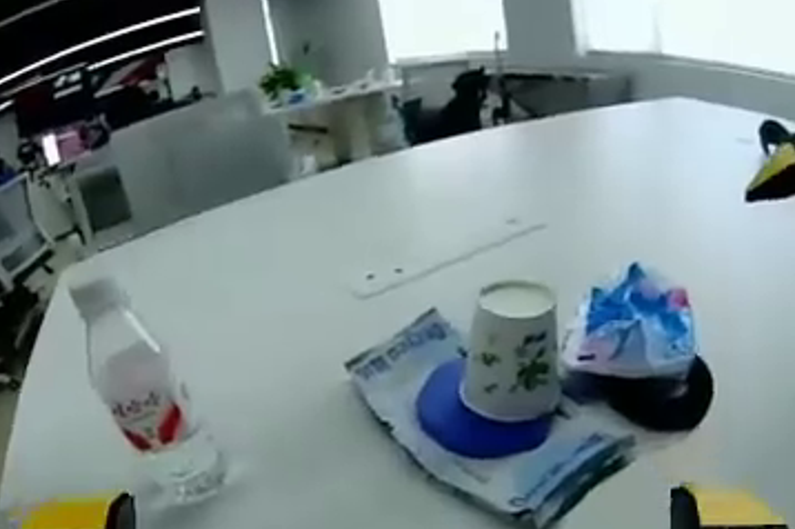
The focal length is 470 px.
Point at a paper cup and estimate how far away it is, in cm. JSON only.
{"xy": [511, 361], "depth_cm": 29.1}
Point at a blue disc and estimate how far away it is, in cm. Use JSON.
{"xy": [467, 434], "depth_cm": 31.0}
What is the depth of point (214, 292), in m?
0.602
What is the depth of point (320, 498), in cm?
29.4
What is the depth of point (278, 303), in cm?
54.4
